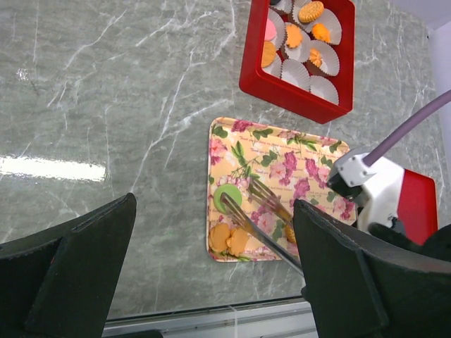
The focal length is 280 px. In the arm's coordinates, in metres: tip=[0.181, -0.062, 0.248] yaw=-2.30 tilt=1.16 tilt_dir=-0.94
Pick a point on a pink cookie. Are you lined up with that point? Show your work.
Pink cookie: at (271, 33)
Where the gripper would land, going straight down: (138, 220)
Offset right in the image: about 0.200 m
Offset up in the image: about 0.339 m
Image right, in the arm's axes = (cos(yaw), sin(yaw)) = (cos(-2.30), sin(-2.30)) = (-0.666, -0.746)
Image up, in the arm's axes = (-sin(yaw), cos(yaw)) = (0.746, -0.666)
Move = offset right * image right + offset up * image up = 0.200 * (-0.666, -0.746) + 0.339 * (0.746, -0.666) = (0.120, -0.375) m
New position = tip + move = (0.181, -0.062) + (0.120, -0.375) = (0.301, -0.437) m
Distance to move = sqrt(0.120^2 + (-0.375)^2) = 0.394 m
Lined up (within 0.02 m)? 0.394 >= 0.02, so no
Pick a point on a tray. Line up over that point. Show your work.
Tray: at (257, 84)
Where the gripper would land, going straight down: (138, 220)
Offset right in the image: about 0.157 m
Offset up in the image: about 0.217 m
Image right, in the arm's axes = (cos(yaw), sin(yaw)) = (cos(-2.30), sin(-2.30)) = (-0.666, -0.746)
Image up, in the arm's axes = (-sin(yaw), cos(yaw)) = (0.746, -0.666)
Move = offset right * image right + offset up * image up = 0.157 * (-0.666, -0.746) + 0.217 * (0.746, -0.666) = (0.057, -0.262) m
New position = tip + move = (0.181, -0.062) + (0.057, -0.262) = (0.238, -0.324) m
Distance to move = sqrt(0.057^2 + (-0.262)^2) = 0.268 m
Lined up already (within 0.02 m)? 0.268 >= 0.02, so no
